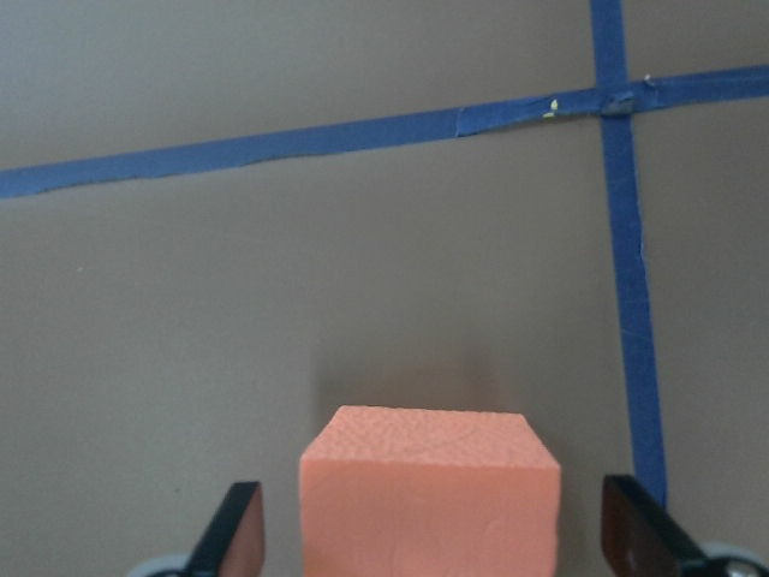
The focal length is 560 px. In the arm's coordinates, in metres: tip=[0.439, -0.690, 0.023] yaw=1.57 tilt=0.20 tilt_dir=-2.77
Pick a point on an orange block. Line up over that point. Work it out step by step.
Orange block: pixel (412, 492)
Where the gripper would land: (428, 491)
Offset right in the image ~ -0.003 m
Offset up in the image ~ 0.011 m
Image right, in the arm's axes = (cos(yaw), sin(yaw)) = (cos(1.57), sin(1.57)) = (0.001, 1.000)
Image up, in the arm's axes = (-sin(yaw), cos(yaw)) = (-1.000, 0.001)
Move = offset right * image right + offset up * image up = -0.003 * (0.001, 1.000) + 0.011 * (-1.000, 0.001) = (-0.011, -0.003) m
New position = tip + move = (0.439, -0.690) + (-0.011, -0.003) = (0.428, -0.693) m
Length of the move = sqrt((-0.011)**2 + (-0.003)**2) = 0.011 m
Already lined up (within 0.02 m)? 0.011 < 0.02, so yes
